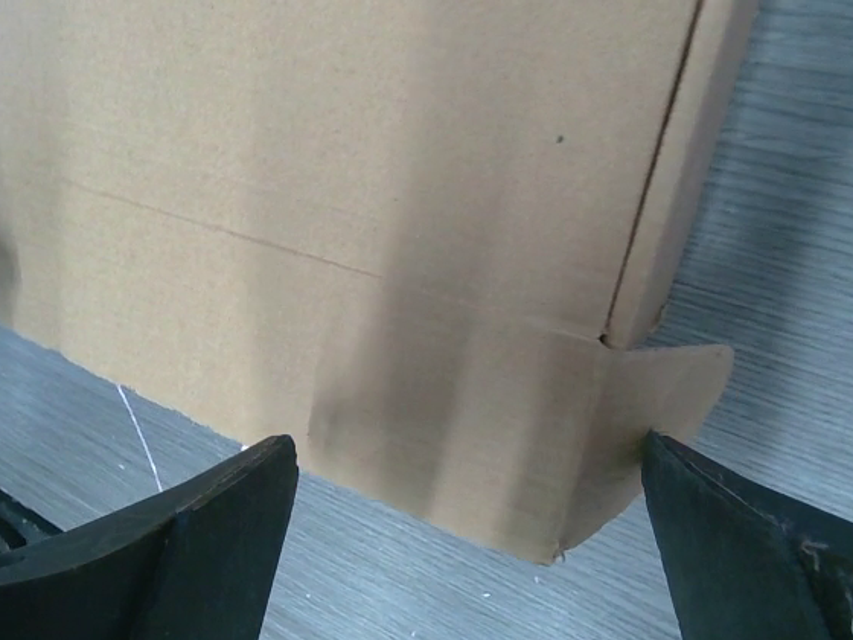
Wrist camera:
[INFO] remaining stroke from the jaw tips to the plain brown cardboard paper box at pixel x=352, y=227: 3.0 centimetres.
